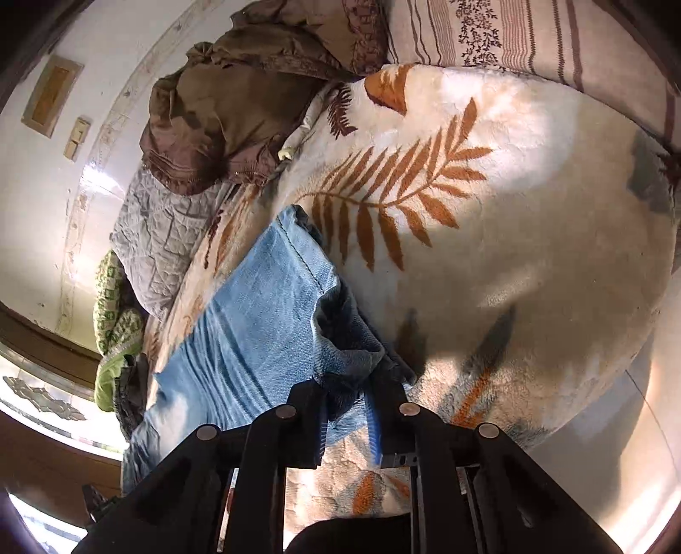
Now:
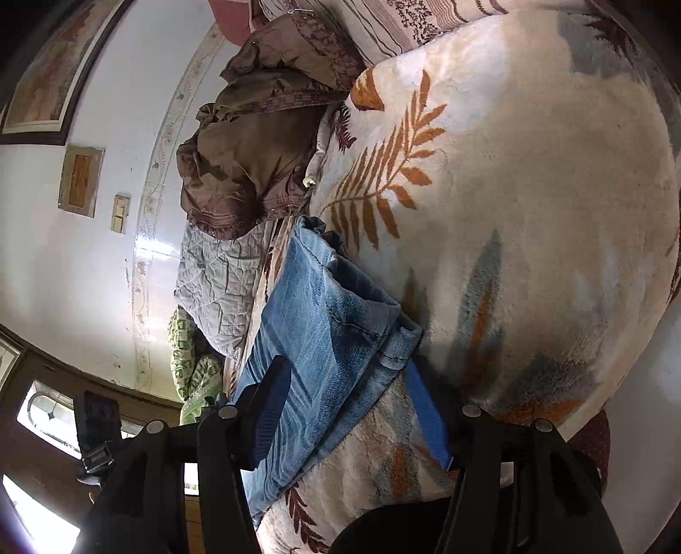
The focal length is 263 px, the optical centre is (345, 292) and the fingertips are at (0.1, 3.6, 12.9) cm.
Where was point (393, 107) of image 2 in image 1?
[421, 119]
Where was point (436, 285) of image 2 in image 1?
[439, 337]
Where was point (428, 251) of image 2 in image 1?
[437, 299]
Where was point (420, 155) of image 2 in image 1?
[449, 190]
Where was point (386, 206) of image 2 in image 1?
[391, 226]
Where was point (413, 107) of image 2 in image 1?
[450, 132]
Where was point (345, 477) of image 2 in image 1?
[301, 491]
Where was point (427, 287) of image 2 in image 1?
[429, 335]
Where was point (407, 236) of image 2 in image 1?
[413, 272]
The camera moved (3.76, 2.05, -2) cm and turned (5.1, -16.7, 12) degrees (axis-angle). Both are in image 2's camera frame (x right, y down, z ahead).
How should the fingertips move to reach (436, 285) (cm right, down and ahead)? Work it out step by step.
In image 1: (439, 337)
Lens distortion: small
Without the rotation = (439, 337) rotated by (-5.1, 16.7, -12) degrees = (553, 338)
Parallax in x = 553 − 436 = 117 px
Pixels from centre = 553 − 345 = 208 px
Depth = (focal length × move right − pixels from centre × move ahead) / parallax = (263 × 3.76 − 208 × (-2)) / 117 = (988.88 − (-416)) / 117 = 1404.88 / 117 = 12.0 cm
Right of the camera = (x − centre x) × depth / focal length = (436 − 345) × 12.0 / 263 = 4.2 cm
Down from the camera = (y − centre y) × depth / focal length = (285 − 292) × 12.0 / 263 = -0.3 cm
From the fingertips = (right, down, depth) − fingertips = (4.2, -0.3, 12.0) − (0.1, 3.6, 12.9) = (4.1, -3.9, -0.9) cm
Is that point where the fingertips would close? no
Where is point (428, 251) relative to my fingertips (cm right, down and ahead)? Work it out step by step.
In image 1: (437, 299)
Lens distortion: small
Without the rotation = (437, 299) rotated by (-5.1, 16.7, -12) degrees = (538, 294)
Parallax in x = 538 − 428 = 110 px
Pixels from centre = 538 − 345 = 193 px
Depth = (focal length × move right − pixels from centre × move ahead) / parallax = (263 × 3.76 − 193 × (-2)) / 110 = (988.88 − (-386)) / 110 = 1374.88 / 110 = 12.5 cm
Right of the camera ≈ 4.1 cm
Down from the camera ≈ -2.0 cm
From the fingertips = (right, down, depth) − fingertips = (4.1, -2.0, 12.5) − (0.1, 3.6, 12.9) = (4.0, -5.6, -0.4) cm
Is that point where the fingertips would close? no
